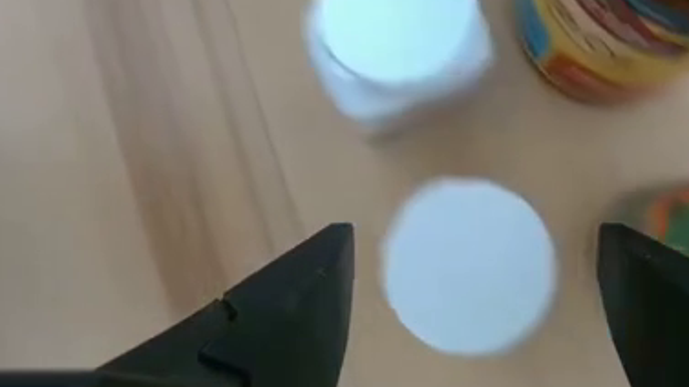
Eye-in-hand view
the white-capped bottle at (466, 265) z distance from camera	158 millimeters.
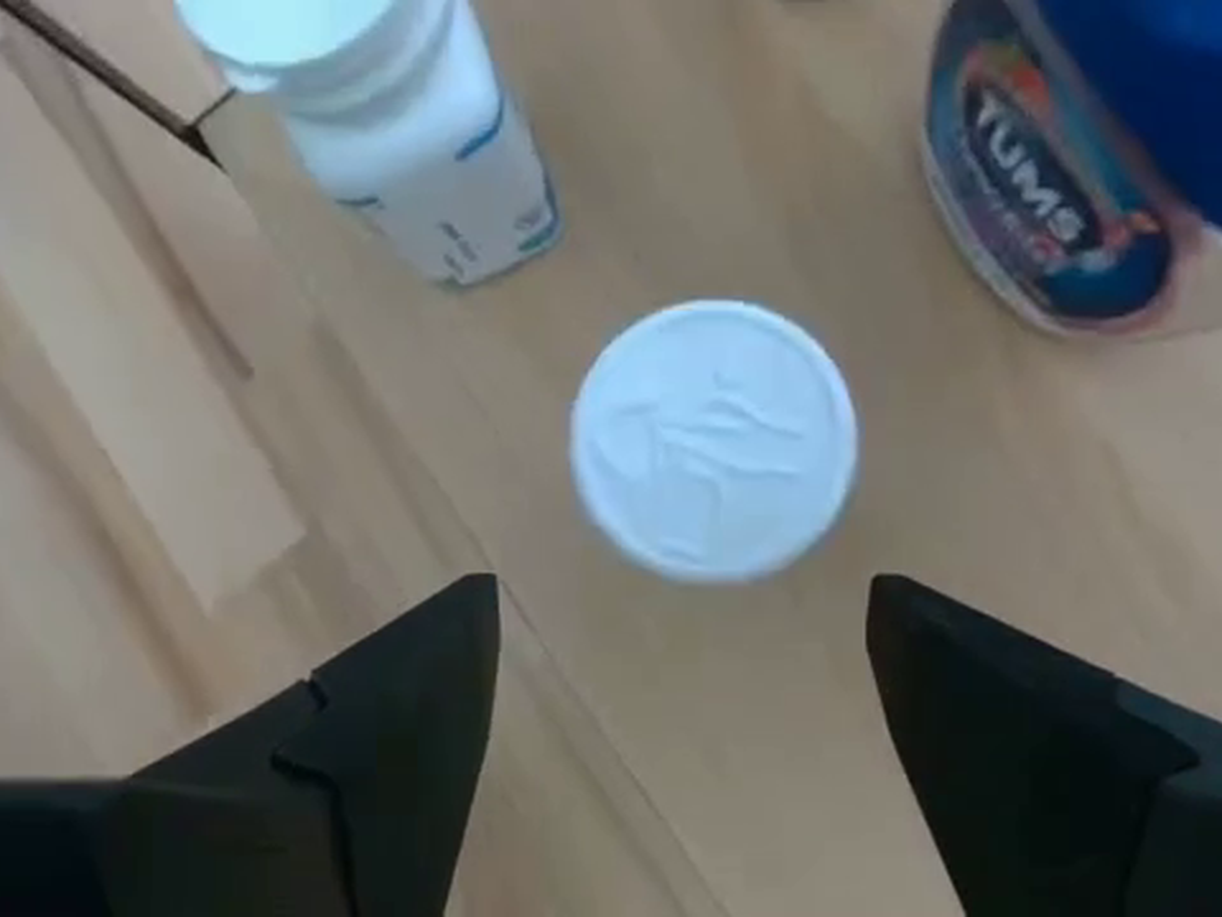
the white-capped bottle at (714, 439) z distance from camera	110 millimeters.
